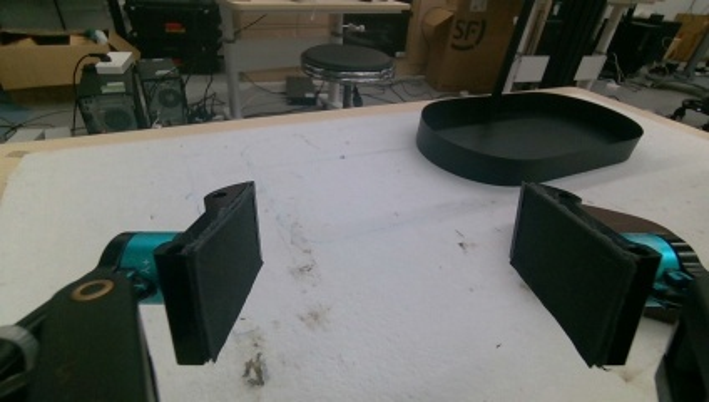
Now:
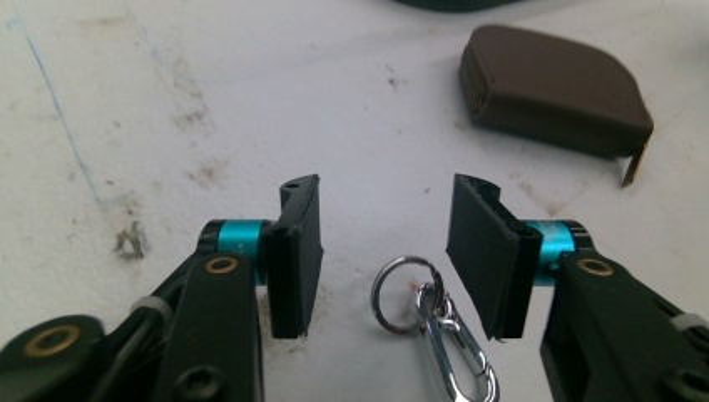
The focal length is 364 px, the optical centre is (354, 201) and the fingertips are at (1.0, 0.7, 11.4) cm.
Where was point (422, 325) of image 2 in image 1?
out of view
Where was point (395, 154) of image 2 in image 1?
[467, 310]
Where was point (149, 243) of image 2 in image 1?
[268, 372]
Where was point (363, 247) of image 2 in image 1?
[443, 395]
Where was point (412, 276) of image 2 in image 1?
out of view
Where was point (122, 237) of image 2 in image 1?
[249, 365]
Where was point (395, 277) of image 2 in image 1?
out of view
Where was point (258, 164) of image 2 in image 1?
[353, 312]
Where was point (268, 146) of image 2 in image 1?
[361, 296]
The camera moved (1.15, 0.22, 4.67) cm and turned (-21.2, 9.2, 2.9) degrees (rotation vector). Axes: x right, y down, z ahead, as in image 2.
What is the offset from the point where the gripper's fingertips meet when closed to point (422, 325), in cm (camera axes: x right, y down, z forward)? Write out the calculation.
Same point in image 1: out of view, so can't triangulate
Depth: about 14.4 cm
Right of the camera = (x - centre x) * depth / focal length = (422 - 354) * 14.4 / 364 = 2.7 cm
Down from the camera = (y - centre y) * depth / focal length = (325 - 201) * 14.4 / 364 = 4.9 cm
Offset = (right, down, depth) - fingertips = (2.7, 4.9, 14.4) - (1.0, 0.7, 11.4) = (1.7, 4.2, 3.0) cm
Would closing now pinch that exact spot? no
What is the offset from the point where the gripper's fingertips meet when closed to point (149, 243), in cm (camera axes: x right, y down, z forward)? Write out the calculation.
Same point in image 1: (268, 372)
Lens distortion: small
Without the rotation = (268, 372) rotated by (21.2, -9.2, -2.9) degrees = (220, 236)
Parallax in x = 220 - 149 = 71 px
Pixels from centre = 220 - 354 = -134 px
Depth = (focal length * move right - pixels from centre * move ahead) / parallax = (364 * 1.15 - (-134) * 4.67) / 71 = (418.6 - (-625.78)) / 71 = 1044.38 / 71 = 14.7 cm
Right of the camera = (x - centre x) * depth / focal length = (149 - 354) * 14.7 / 364 = -8.3 cm
Down from the camera = (y - centre y) * depth / focal length = (243 - 201) * 14.7 / 364 = 1.7 cm
Offset = (right, down, depth) - fingertips = (-8.3, 1.7, 14.7) - (1.0, 0.7, 11.4) = (-9.3, 1.0, 3.3) cm
Would closing now pinch that exact spot? no
